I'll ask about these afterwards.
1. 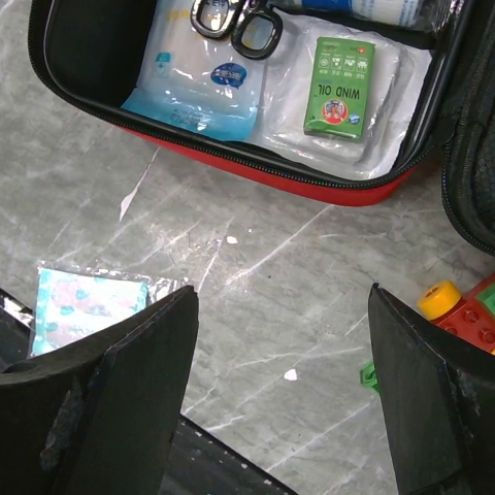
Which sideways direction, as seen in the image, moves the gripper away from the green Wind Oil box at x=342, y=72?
Left.

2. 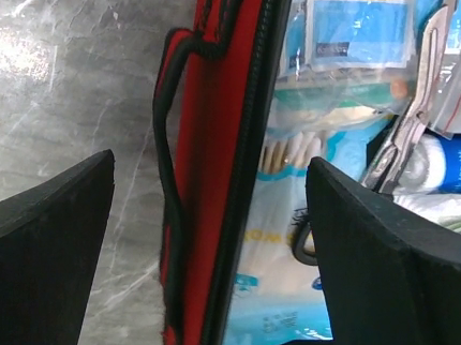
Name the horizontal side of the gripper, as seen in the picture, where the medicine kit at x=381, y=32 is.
Right.

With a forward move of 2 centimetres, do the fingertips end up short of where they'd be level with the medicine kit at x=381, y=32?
Yes.

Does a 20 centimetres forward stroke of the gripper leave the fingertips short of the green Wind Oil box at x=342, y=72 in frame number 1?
No.

